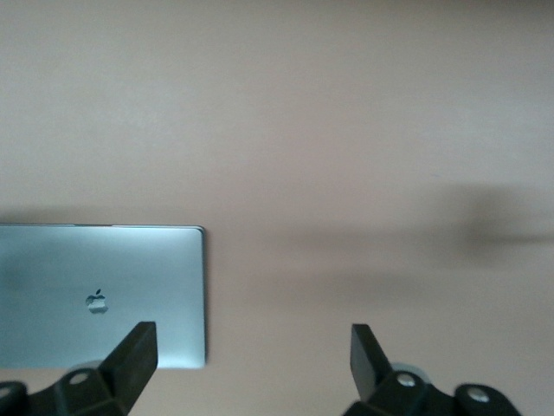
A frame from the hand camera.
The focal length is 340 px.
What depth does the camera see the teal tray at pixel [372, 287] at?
I don't see the teal tray anywhere in the frame.
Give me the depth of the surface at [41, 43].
The camera is 43.7 cm from the surface at [41, 43].
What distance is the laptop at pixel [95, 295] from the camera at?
Looks like 47.5 cm.
